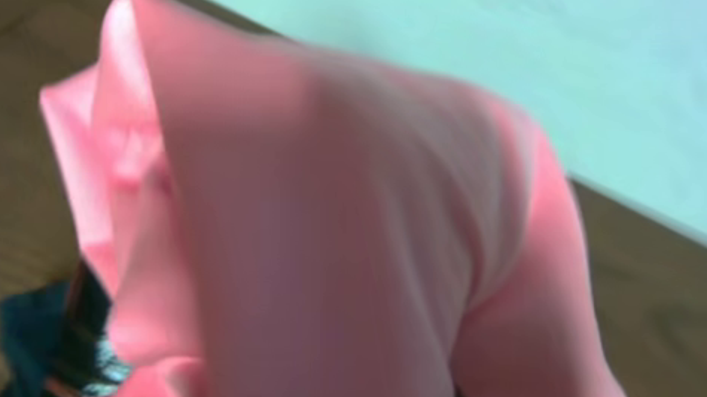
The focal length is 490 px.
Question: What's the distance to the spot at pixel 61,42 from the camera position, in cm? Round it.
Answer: around 42 cm

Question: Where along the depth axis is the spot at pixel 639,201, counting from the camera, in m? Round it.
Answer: around 0.43 m

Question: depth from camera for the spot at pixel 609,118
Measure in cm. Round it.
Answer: around 39 cm

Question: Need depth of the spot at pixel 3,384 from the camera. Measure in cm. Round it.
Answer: around 28 cm

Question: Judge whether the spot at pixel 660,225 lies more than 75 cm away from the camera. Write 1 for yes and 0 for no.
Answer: 0

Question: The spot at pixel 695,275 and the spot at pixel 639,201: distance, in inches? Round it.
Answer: around 3 in

